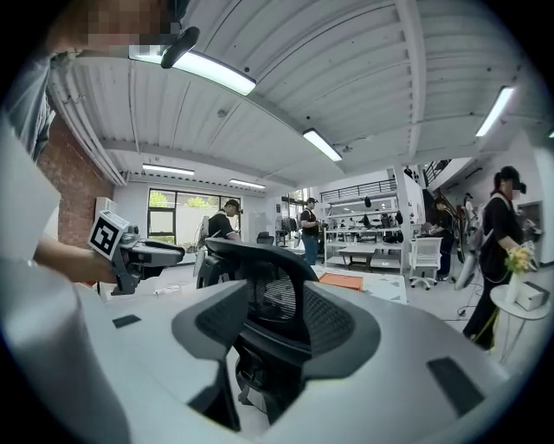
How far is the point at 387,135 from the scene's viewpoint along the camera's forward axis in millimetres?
1900

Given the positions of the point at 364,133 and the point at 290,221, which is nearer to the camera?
the point at 364,133

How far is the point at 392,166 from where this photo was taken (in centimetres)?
262.3

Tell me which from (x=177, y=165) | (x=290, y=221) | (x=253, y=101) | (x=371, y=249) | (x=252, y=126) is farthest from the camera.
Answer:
(x=290, y=221)

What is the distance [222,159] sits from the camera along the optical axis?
2.960 meters

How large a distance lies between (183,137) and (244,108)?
4.429 feet

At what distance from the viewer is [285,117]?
1.676 m

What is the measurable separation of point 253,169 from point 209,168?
1283 millimetres

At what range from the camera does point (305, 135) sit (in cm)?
174.2

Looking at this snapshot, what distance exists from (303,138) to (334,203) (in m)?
2.434

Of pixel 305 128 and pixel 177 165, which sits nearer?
pixel 305 128

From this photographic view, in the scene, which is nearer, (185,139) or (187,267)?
(185,139)

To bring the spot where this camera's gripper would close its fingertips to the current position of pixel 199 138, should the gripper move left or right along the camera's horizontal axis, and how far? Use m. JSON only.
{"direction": "left", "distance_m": 1.492}

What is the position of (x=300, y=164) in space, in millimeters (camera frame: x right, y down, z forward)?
(643, -1566, 3459)

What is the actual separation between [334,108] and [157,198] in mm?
5355

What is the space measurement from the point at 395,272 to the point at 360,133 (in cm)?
311.2

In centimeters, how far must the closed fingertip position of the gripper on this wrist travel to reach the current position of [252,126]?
251.7

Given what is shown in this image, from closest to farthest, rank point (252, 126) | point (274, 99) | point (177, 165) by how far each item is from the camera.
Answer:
point (274, 99)
point (252, 126)
point (177, 165)

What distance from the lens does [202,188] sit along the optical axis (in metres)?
4.376

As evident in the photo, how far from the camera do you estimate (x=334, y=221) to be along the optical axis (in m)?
3.992

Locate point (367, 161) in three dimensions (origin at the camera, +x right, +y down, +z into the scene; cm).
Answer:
(253.1, -165.7, 309.2)

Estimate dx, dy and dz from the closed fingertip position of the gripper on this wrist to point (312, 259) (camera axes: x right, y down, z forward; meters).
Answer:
(0.805, 0.839, 2.744)

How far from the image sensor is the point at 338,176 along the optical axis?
12.728 ft

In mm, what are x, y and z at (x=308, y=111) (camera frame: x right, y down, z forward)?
(470, -1663, 1632)

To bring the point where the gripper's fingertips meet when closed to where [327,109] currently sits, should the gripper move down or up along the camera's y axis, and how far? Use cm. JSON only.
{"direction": "up", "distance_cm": 172.9}

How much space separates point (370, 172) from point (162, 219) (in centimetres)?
668.3

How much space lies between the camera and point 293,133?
7.179 ft
